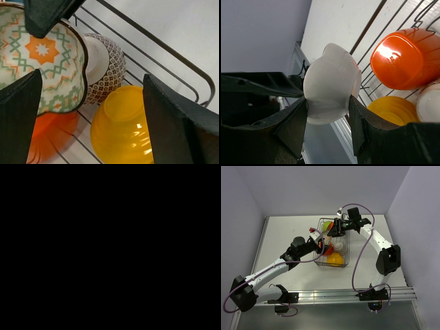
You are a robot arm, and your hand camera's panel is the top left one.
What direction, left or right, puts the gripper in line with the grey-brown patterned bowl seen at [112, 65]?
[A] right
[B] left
A
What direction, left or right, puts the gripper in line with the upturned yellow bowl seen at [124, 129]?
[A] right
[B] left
A
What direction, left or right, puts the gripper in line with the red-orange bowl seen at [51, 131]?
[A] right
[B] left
B
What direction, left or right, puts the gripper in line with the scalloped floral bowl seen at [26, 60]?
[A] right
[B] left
B
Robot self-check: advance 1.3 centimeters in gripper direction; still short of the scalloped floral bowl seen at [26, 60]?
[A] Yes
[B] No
A
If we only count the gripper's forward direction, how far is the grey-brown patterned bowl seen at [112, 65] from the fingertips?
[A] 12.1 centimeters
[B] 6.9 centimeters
A
